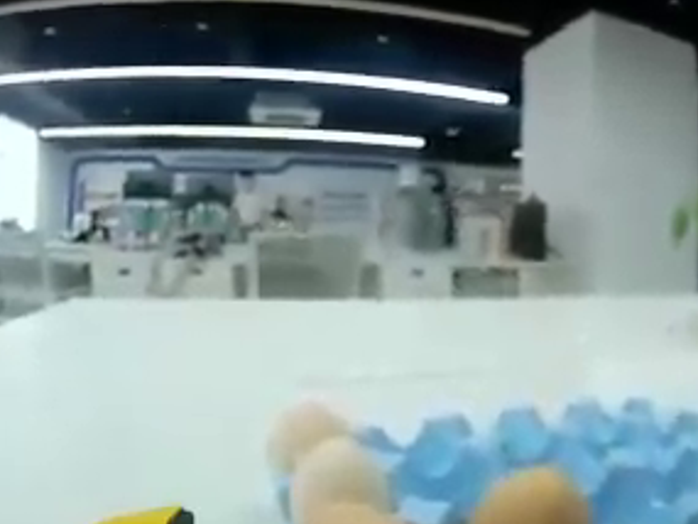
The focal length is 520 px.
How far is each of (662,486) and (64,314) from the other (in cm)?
89.4

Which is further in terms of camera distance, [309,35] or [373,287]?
[309,35]

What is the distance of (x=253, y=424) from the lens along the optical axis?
368 mm

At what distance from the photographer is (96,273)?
8.390 ft

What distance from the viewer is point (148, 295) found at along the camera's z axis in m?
2.57

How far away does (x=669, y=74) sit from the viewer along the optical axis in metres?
3.10

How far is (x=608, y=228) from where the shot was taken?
3.13 m

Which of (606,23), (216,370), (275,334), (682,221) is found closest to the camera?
(216,370)

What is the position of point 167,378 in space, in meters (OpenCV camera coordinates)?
(-0.181, 0.109, 0.478)

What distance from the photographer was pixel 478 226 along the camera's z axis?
365.6cm

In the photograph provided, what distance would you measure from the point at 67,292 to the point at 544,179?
131.88 inches

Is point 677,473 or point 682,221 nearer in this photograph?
point 677,473

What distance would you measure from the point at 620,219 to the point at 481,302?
8.631ft

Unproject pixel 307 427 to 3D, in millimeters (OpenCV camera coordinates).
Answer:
(-21, 74, 228)

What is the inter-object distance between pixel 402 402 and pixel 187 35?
4.63m

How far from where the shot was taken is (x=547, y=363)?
53.3cm

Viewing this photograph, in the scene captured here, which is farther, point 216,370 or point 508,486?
point 216,370

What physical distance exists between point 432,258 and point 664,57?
2.35 metres

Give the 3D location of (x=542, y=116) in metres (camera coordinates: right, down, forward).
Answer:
(1.480, -1.163, 3.776)

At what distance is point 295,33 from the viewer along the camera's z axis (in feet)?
13.93

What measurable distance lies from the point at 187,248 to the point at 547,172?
8.640 feet

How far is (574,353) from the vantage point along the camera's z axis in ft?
1.91

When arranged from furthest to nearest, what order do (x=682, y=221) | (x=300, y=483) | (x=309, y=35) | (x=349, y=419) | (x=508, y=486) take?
(x=309, y=35) > (x=682, y=221) > (x=349, y=419) > (x=300, y=483) > (x=508, y=486)
